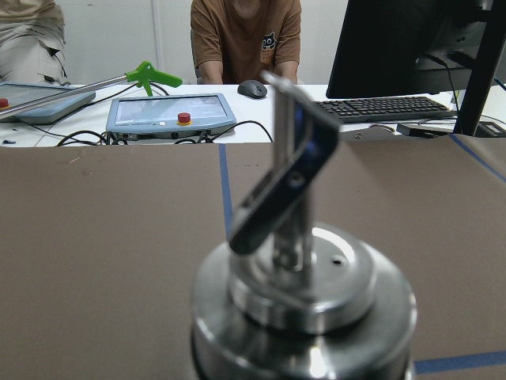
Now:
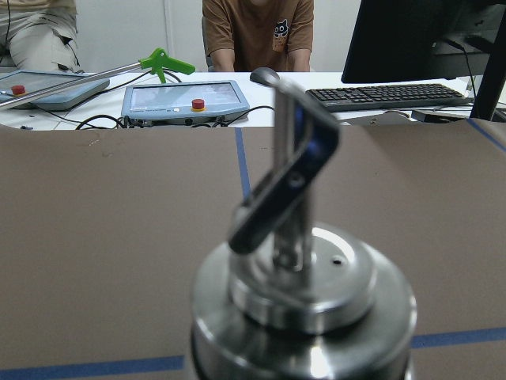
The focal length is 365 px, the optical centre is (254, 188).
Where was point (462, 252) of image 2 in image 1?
[443, 273]
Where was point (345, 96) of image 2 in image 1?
[331, 109]
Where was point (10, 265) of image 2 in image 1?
out of view
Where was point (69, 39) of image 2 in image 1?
[57, 51]
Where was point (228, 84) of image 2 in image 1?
[215, 97]
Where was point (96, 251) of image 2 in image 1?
[71, 276]
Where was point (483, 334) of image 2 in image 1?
[462, 360]
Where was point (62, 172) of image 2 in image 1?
[41, 191]
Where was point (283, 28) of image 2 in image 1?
[270, 40]
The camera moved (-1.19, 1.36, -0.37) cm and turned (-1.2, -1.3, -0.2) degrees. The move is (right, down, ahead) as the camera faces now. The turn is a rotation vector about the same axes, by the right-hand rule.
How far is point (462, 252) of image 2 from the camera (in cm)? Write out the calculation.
Same point in image 1: (443, 273)
Lens distortion: small
Corrected for the turn = (443, 273) rotated by (1.2, 1.3, 0.2) degrees = (452, 267)
Disparity in y = 267 − 252 = 15 px
Pixels from centre = 267 − 188 = 79 px
Depth = (focal length × move down − pixels from centre × move ahead) ÷ disparity = (365 × 1.36 − 79 × (-0.37)) ÷ 15 = (496.4 − (-29.23)) ÷ 15 = 525.63 ÷ 15 = 35.0 cm
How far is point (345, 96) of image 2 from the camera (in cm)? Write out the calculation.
Same point in image 1: (331, 109)
Lens distortion: small
Corrected for the turn = (331, 109) rotated by (1.2, 1.3, 0.2) degrees = (340, 101)
Disparity in x = 340 − 345 = -5 px, too small to triangulate
Depth by eye ≈ 99.6 cm
